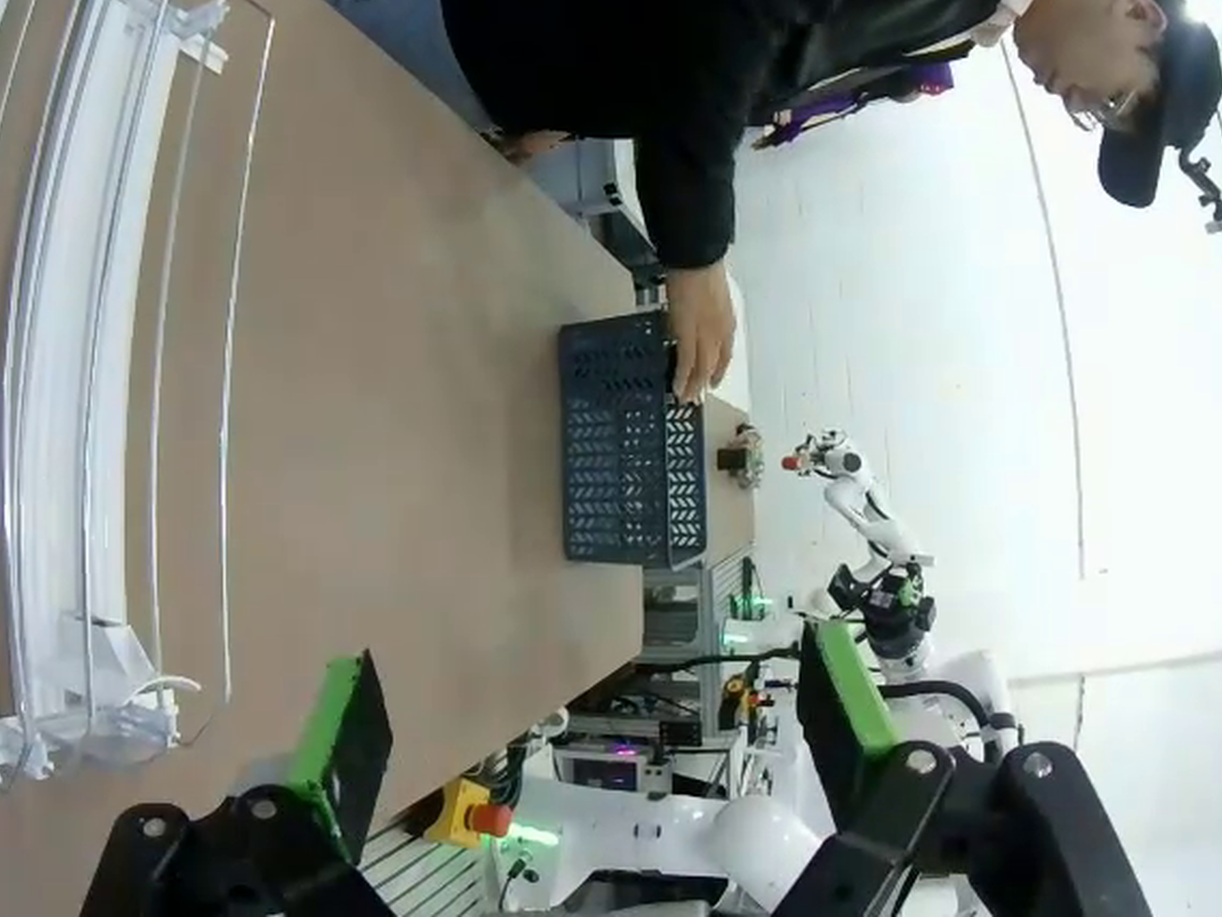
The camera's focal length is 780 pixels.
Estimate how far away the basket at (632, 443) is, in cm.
86.2
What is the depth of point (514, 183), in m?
0.80
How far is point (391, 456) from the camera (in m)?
0.57
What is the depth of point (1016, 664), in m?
3.77
